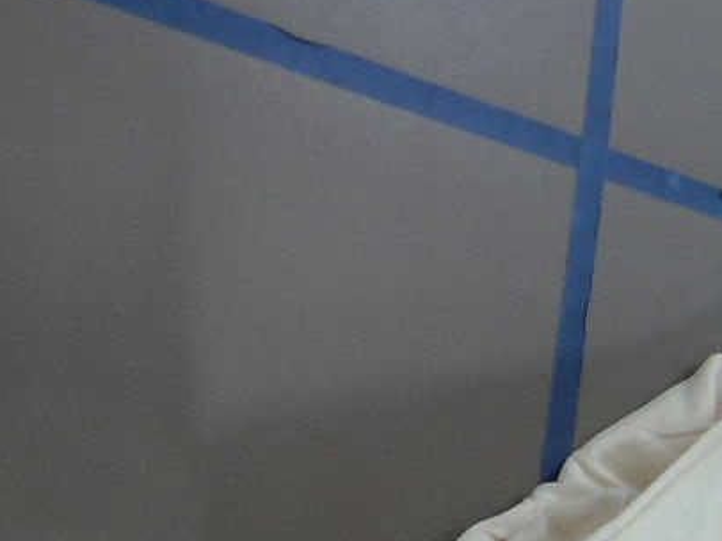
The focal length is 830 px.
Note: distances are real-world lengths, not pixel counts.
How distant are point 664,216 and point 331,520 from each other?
0.138 meters

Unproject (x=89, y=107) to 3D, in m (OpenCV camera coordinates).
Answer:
(-0.062, -0.037, 0.188)

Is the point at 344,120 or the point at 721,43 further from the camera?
the point at 721,43

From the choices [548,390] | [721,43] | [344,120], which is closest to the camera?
[344,120]

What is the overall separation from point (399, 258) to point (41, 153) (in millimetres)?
91

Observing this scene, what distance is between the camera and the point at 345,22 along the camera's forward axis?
0.213 meters

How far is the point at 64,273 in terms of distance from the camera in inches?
7.17

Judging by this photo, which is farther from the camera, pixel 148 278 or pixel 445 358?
pixel 445 358

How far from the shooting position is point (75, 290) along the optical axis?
183 mm

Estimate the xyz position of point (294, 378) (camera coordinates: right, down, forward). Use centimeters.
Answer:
(-1.6, 2.6, 20.3)

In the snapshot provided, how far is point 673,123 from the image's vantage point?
0.856 ft

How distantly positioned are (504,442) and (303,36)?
0.120m

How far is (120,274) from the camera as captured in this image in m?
0.188

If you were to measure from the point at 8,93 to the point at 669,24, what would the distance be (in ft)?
0.651

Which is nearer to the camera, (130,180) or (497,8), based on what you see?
(130,180)

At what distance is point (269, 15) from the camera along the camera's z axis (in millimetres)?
207

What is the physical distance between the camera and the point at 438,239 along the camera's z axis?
0.725 feet

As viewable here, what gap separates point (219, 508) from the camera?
19.2 cm

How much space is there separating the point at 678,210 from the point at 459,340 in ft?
0.291

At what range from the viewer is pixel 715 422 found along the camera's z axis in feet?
0.820

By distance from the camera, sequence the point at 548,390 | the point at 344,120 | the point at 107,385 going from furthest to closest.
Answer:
the point at 548,390
the point at 344,120
the point at 107,385

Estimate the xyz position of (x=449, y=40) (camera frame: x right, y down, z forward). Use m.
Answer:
(0.024, -0.063, 0.226)

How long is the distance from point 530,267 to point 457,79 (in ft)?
0.184
